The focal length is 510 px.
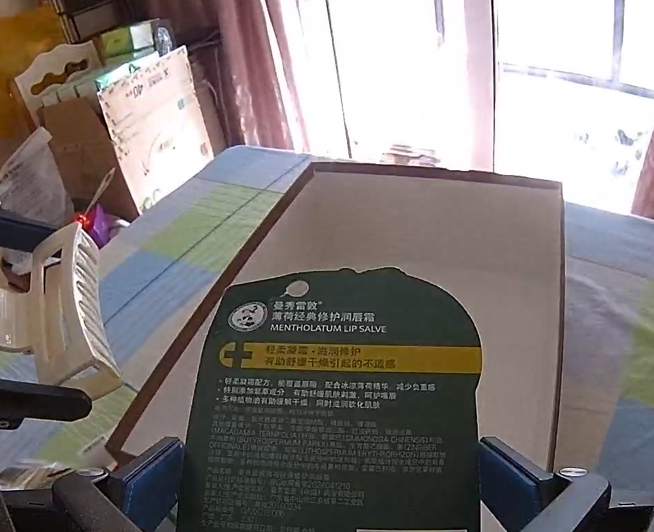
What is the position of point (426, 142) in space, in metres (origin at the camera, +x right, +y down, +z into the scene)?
(0.409, -0.514, 2.074)

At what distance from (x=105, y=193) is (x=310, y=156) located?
77.0 centimetres

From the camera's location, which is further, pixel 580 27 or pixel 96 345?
pixel 580 27

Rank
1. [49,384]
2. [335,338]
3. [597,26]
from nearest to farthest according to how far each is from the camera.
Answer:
[335,338], [49,384], [597,26]

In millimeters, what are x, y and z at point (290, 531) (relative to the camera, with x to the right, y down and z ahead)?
(-9, 65, 115)

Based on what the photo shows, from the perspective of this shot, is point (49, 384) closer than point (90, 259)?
Yes

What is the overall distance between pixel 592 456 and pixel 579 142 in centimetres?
179.7

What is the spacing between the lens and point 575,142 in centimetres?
182.4

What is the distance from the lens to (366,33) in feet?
6.05

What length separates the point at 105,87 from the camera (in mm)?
1155

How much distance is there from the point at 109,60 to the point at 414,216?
134.4 cm

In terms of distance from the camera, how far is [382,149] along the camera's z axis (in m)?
2.19

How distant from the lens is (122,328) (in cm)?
53.8

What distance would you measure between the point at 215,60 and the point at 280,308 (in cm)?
177.1

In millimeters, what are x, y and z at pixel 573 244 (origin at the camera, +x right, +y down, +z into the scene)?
(277, -30, 535)

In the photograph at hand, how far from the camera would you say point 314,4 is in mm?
1729

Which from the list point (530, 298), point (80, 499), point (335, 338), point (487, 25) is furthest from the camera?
point (487, 25)

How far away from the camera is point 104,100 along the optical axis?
1161 millimetres

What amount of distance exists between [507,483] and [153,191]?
1405mm

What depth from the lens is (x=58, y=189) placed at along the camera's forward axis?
1.22 meters

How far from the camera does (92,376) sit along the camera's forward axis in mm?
186

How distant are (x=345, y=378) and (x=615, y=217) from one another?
55.8 cm

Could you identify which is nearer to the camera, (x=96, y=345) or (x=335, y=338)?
(x=335, y=338)
